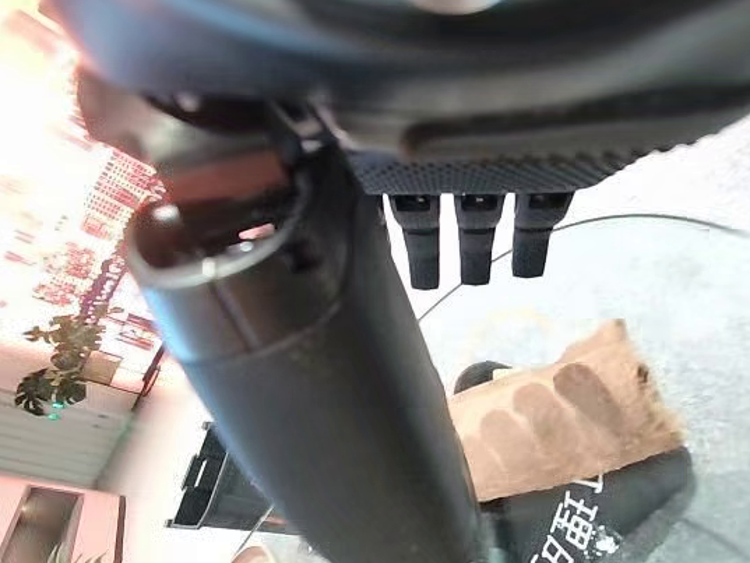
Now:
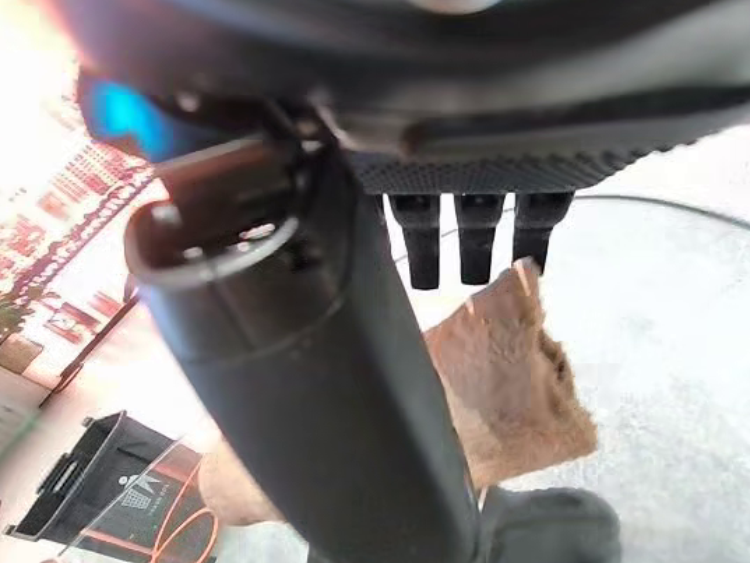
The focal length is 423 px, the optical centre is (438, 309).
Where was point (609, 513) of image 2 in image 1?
[682, 450]
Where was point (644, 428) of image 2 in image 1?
[703, 368]
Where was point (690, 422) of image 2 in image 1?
[746, 359]
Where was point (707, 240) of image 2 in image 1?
[747, 176]
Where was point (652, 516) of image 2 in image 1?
[720, 445]
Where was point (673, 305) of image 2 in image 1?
[719, 247]
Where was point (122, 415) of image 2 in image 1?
hidden
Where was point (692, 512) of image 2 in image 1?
out of view
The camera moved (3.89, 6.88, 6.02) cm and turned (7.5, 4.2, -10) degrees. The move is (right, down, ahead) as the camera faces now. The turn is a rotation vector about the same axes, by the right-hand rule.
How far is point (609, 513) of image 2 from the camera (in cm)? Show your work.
Match in image 1: (682, 450)
Lens distortion: small
Without the rotation = (682, 450) rotated by (-7.5, -4.2, 10) degrees = (622, 547)
Parallax in y = 547 - 513 = 34 px
Pixels from centre = 547 - 309 = 238 px
Depth = (focal length * move down - pixels from centre * move ahead) / parallax = (423 * 6.88 - 238 * 6.02) / 34 = (2910.24 - 1432.76) / 34 = 1477.48 / 34 = 43.5 cm
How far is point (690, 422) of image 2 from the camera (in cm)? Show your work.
Match in image 1: (746, 359)
Lens distortion: small
Without the rotation = (746, 359) rotated by (-7.5, -4.2, 10) degrees = (692, 462)
Parallax in y = 462 - 422 = 40 px
Pixels from centre = 462 - 309 = 153 px
Depth = (focal length * move down - pixels from centre * move ahead) / parallax = (423 * 6.88 - 153 * 6.02) / 40 = (2910.24 - 921.06) / 40 = 1989.18 / 40 = 49.7 cm
